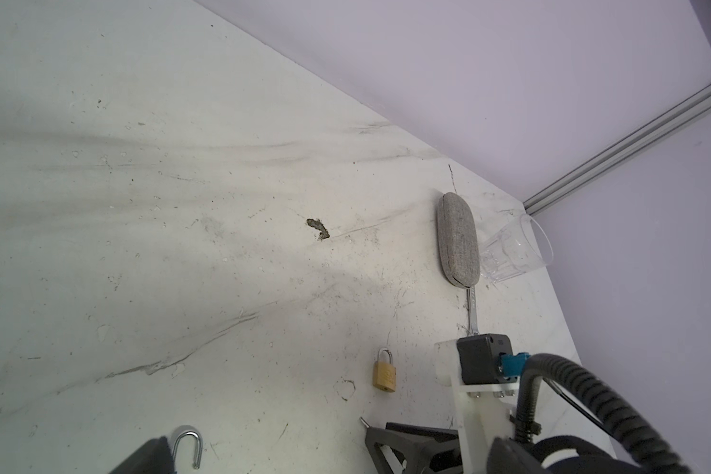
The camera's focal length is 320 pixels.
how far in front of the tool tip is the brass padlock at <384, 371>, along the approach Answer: 19.6 cm
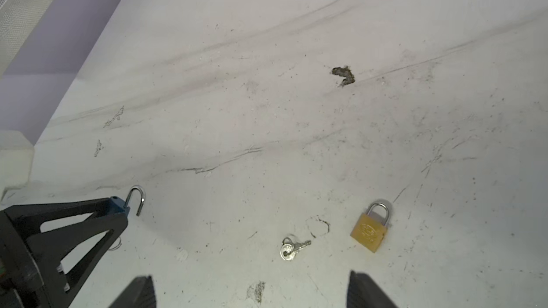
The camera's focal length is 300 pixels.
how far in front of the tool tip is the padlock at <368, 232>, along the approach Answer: 13.8 cm
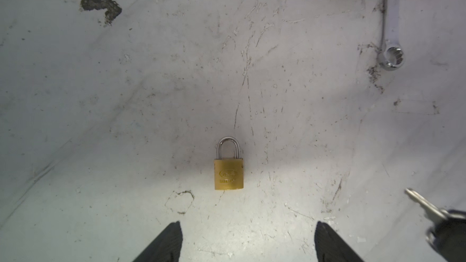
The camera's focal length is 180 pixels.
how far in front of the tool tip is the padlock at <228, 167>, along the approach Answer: 6.2 cm
